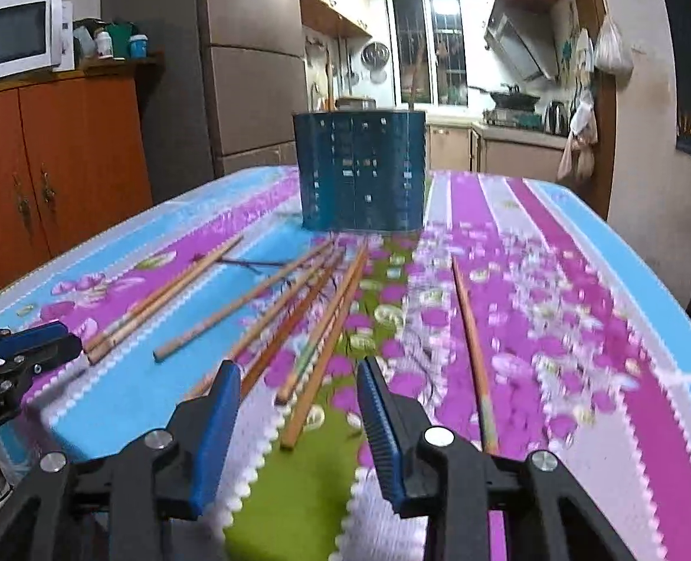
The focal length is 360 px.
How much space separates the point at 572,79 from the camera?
1461mm

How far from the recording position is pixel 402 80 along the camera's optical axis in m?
3.255

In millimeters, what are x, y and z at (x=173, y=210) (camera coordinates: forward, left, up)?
(562, 291, 122)

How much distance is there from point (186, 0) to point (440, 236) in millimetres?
1050

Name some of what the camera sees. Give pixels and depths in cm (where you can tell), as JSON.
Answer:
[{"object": "microwave", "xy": [3, 37]}, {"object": "orange cabinet", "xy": [20, 176], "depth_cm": 57.9}]

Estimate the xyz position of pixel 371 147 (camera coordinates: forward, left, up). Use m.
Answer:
(0.362, -0.030, 0.139)

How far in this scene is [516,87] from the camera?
191.7cm

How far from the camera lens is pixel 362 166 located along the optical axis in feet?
1.231

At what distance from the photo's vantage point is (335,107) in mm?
2929

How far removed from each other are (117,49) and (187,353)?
1.051 metres

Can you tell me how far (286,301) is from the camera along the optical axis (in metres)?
0.277

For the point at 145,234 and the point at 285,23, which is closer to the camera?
the point at 145,234

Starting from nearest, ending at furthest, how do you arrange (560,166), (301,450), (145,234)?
(301,450)
(145,234)
(560,166)

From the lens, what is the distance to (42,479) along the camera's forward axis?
0.048 meters

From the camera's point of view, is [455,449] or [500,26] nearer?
[455,449]

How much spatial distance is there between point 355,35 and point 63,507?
375.8 centimetres

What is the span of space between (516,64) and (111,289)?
117.06 inches

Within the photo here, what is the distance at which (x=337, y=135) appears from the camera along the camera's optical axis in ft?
1.197
